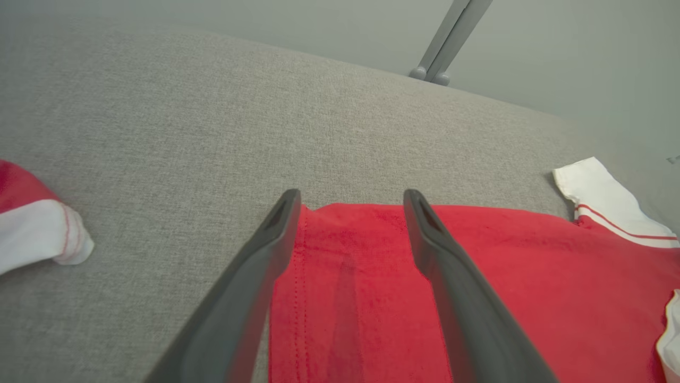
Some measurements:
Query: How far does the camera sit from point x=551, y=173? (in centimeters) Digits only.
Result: 27.6
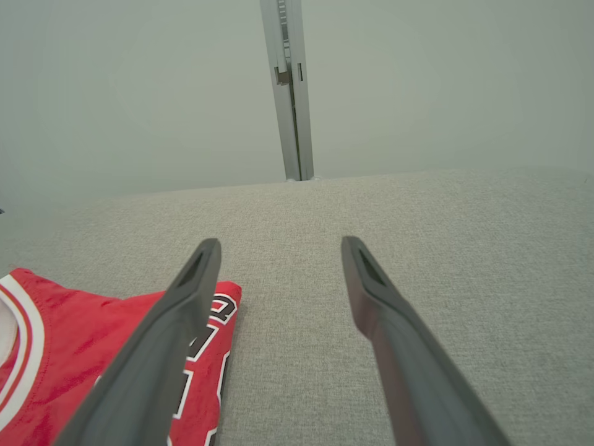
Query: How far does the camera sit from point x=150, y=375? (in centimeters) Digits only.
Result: 6.1
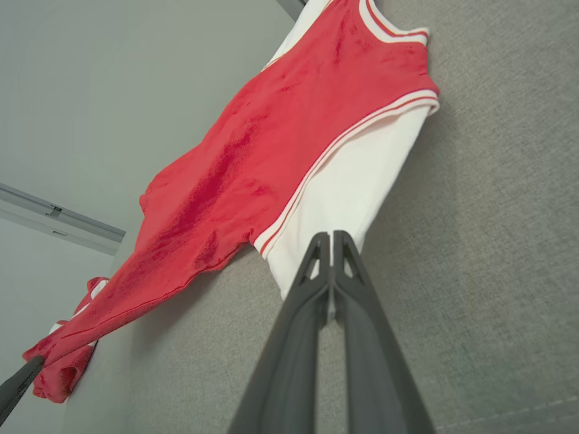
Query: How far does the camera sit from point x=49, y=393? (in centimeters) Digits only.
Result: 50.8
